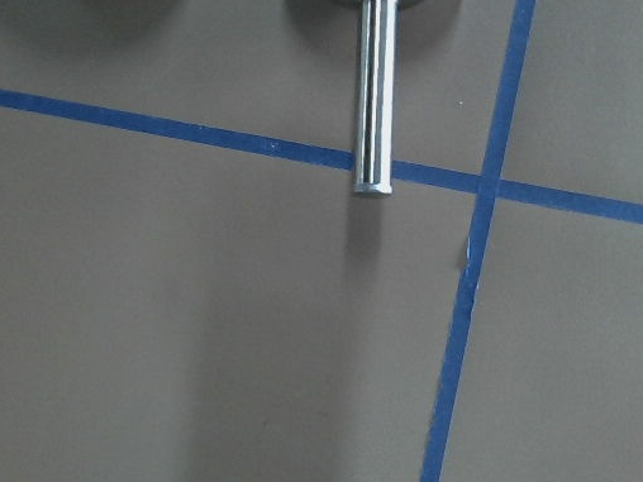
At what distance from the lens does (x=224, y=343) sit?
32.6 cm

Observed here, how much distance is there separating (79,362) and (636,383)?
301 millimetres

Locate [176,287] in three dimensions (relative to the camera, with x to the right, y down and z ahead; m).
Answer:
(-0.081, 0.026, 0.329)

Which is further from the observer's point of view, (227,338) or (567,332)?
(227,338)

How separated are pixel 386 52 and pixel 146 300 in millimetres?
188

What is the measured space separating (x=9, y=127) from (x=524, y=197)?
11.53 inches

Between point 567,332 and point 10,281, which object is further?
point 10,281

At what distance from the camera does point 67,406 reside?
0.338m

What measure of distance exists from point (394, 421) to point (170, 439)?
0.125 metres

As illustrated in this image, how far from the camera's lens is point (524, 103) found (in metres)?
0.305

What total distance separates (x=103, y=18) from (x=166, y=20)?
0.038m

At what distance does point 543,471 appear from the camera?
308 mm

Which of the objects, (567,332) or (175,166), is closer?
(567,332)

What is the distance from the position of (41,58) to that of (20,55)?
0.042ft

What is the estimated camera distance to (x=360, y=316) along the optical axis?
1.041ft

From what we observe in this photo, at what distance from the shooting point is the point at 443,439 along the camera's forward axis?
31.4 cm

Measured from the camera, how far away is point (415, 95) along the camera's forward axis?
31.1 centimetres

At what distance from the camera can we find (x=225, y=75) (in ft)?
1.059

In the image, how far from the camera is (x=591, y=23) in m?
0.300

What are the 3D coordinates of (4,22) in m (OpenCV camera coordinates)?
(-0.185, -0.128, 0.337)

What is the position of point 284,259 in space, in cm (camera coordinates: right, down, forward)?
(-2.0, 1.0, 32.2)
